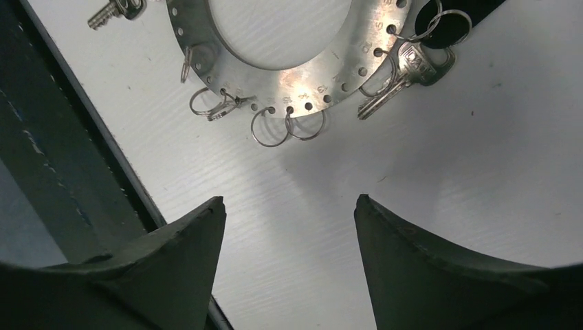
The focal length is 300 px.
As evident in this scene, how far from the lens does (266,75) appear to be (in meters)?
0.171

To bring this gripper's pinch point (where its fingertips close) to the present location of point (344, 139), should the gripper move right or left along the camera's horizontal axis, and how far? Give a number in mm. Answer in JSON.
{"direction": "right", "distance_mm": 31}

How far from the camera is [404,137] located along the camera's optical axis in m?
0.155

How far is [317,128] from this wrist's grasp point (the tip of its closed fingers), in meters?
0.048

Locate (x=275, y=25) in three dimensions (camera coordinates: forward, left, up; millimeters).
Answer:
(162, 9, 78)

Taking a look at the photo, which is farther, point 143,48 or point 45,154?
point 45,154

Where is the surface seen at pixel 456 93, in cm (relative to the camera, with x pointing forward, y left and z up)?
(14.1, -7.9, 3.5)

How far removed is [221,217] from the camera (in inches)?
5.54

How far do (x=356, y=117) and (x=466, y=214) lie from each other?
0.078 m

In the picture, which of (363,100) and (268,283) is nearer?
(363,100)

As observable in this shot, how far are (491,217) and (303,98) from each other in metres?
0.117

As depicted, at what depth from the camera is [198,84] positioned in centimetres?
19.1

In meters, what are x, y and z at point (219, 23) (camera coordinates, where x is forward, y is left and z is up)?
(0.174, 0.043, 0.085)

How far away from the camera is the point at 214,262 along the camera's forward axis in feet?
0.422

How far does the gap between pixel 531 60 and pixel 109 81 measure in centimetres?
25.5

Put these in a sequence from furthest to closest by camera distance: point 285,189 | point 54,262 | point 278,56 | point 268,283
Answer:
point 54,262
point 268,283
point 285,189
point 278,56

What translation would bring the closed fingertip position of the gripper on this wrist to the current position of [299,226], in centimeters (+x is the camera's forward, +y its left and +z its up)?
(4.4, -0.6, -2.0)

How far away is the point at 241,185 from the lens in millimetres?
200

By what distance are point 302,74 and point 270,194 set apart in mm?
78

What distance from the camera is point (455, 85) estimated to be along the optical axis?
0.141 m

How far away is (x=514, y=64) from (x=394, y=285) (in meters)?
0.113

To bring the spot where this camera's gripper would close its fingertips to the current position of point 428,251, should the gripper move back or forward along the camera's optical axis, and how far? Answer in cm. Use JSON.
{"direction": "back", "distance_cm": 7.0}

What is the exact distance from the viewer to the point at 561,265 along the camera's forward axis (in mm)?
147

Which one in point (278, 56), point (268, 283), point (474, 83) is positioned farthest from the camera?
point (268, 283)

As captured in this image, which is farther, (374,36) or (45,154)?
(45,154)

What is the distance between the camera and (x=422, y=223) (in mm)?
165
